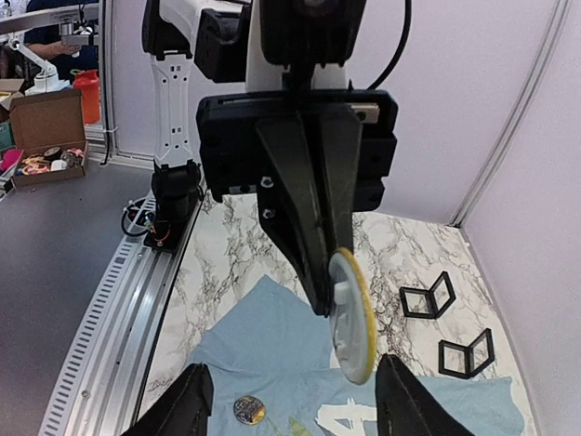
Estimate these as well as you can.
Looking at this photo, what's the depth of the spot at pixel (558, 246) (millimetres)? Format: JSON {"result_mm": 513}
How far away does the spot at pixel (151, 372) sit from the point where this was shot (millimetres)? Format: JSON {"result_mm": 394}
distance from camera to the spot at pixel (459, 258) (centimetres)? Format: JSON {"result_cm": 74.8}
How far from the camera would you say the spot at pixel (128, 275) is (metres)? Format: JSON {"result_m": 0.511}
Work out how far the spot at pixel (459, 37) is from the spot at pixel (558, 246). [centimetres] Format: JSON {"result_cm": 51.2}
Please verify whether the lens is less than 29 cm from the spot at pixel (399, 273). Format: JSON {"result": false}
